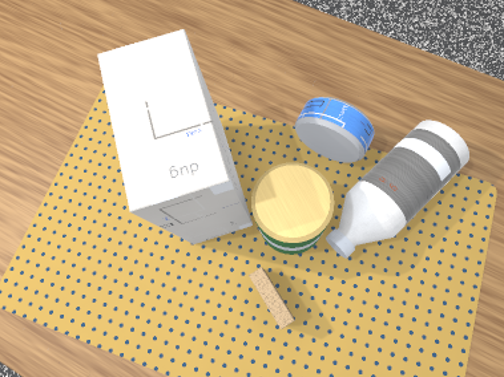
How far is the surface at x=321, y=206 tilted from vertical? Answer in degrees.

90°

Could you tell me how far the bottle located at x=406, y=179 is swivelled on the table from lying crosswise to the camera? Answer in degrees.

42°

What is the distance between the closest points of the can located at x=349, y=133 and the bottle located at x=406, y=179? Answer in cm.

1.5 centimeters

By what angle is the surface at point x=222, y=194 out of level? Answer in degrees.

90°

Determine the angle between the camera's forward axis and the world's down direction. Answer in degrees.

17°

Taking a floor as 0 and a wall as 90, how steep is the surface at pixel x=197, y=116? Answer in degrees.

0°

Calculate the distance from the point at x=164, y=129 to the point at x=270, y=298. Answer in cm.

19.3 centimeters

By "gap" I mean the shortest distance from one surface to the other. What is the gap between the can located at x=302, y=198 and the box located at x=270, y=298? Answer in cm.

2.5 centimeters

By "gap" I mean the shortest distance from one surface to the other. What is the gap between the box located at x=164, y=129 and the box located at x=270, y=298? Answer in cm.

5.2 centimeters

